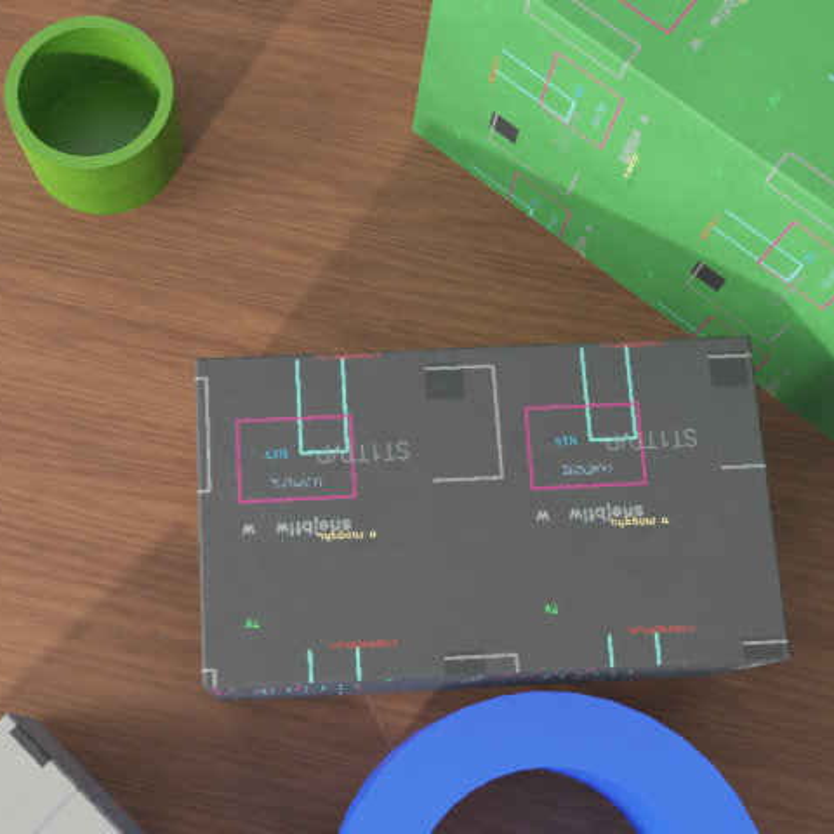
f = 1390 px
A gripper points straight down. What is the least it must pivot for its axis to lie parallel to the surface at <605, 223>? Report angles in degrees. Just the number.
0
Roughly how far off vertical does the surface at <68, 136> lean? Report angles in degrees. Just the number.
90
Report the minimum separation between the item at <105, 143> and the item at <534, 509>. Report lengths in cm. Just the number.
7.4
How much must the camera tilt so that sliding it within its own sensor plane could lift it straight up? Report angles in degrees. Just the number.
75
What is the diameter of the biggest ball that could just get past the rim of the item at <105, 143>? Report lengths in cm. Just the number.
4.2
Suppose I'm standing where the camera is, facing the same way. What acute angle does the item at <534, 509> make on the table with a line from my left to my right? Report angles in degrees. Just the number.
4
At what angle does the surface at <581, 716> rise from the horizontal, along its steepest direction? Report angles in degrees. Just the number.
0
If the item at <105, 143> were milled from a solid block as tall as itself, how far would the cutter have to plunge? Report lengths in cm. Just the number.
3.2
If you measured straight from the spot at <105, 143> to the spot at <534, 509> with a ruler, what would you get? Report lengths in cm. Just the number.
19.1
